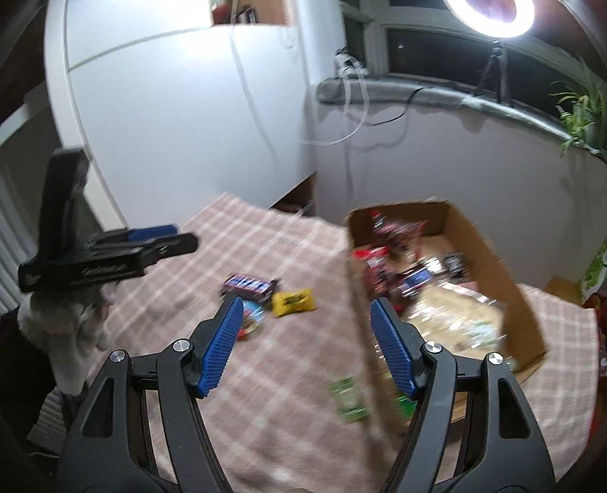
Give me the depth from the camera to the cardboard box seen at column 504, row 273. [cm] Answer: about 19.0 centimeters
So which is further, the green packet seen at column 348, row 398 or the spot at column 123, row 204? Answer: the spot at column 123, row 204
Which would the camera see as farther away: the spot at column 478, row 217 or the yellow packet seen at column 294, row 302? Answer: the spot at column 478, row 217
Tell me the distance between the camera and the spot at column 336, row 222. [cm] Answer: about 92.6 centimeters
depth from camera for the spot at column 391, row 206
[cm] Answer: about 29.8 centimeters
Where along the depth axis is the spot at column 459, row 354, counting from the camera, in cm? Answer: about 16.0 centimeters
